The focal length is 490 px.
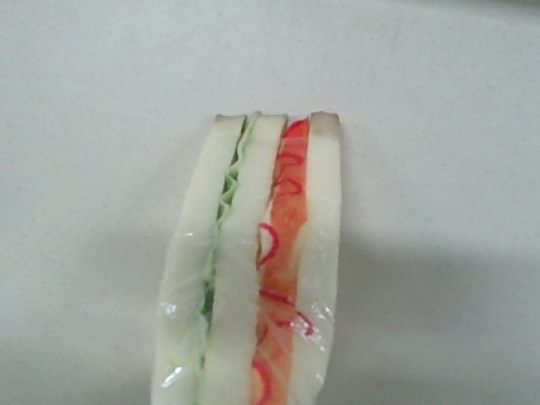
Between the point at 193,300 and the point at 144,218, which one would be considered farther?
the point at 144,218

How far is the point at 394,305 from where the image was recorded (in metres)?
0.199

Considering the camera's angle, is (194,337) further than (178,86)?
No

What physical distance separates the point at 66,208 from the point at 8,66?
57mm

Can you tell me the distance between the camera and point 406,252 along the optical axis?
19.7 centimetres

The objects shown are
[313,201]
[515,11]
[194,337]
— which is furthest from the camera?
[515,11]

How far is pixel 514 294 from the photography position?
7.77 inches

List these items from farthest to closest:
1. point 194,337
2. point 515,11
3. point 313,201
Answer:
point 515,11, point 313,201, point 194,337

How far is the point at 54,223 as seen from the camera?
0.197m

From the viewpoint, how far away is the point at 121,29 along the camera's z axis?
0.190m

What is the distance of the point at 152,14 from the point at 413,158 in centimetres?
11.3

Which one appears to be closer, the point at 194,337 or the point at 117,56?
the point at 194,337

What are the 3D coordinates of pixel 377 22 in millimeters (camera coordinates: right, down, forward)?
(41, -67, 189)

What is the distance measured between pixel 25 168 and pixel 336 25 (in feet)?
0.433

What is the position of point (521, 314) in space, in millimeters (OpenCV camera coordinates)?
(105, 47, 198)

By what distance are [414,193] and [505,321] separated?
2.63 inches

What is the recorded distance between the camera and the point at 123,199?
197mm

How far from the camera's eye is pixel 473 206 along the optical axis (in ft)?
0.638

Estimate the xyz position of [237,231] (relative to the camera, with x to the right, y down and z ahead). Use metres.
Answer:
(-0.009, 0.008, 0.136)

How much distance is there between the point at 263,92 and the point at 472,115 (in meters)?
0.082

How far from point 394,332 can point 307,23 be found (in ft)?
0.419

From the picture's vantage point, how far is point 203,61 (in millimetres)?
191

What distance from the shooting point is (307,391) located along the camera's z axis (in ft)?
0.372
